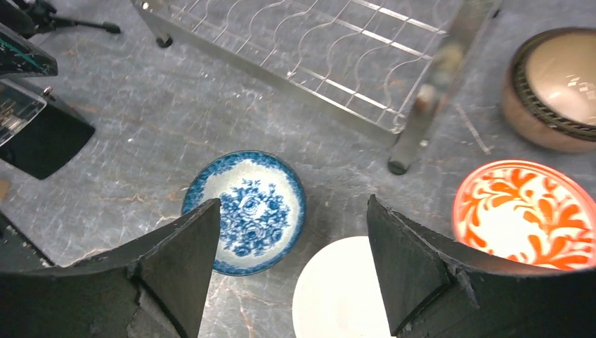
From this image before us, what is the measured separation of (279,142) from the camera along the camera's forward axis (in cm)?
36.7

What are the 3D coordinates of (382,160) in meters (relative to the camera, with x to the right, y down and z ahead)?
(0.097, -0.010, 0.343)

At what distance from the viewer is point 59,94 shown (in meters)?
0.439

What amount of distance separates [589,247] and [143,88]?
0.518 m

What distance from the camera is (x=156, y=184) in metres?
0.365

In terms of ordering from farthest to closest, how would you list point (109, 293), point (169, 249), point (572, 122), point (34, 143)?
point (34, 143) > point (572, 122) > point (169, 249) > point (109, 293)

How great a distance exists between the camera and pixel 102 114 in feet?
1.362

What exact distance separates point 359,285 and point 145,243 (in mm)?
213

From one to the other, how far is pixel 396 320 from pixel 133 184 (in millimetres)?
354

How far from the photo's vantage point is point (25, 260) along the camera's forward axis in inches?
13.62

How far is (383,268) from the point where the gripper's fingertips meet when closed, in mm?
51

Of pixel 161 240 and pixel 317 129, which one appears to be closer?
pixel 161 240

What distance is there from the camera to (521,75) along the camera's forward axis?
0.289 m

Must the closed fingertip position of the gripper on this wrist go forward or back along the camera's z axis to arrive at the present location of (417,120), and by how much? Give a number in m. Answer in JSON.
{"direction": "forward", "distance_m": 0.097}

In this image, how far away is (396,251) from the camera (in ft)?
0.344

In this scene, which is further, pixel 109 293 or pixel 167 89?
pixel 167 89

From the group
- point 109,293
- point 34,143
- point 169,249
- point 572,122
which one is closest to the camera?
point 109,293

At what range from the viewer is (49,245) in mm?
352

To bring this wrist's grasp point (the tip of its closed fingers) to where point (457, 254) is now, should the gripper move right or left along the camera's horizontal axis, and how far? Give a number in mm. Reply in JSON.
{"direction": "right", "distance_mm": 44}

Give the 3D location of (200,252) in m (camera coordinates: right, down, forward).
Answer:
(-0.037, 0.032, 0.117)

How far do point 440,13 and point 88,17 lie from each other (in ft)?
1.794

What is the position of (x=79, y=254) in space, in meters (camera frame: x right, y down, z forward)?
(-0.247, 0.096, 0.343)

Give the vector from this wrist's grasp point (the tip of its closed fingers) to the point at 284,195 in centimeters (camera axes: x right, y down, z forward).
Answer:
(-1.0, 1.0, 16.9)

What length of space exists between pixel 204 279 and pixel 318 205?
21.9cm

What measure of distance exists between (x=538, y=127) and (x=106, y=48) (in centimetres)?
56.7

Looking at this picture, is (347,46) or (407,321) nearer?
(407,321)

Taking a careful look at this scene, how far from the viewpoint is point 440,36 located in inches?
15.70
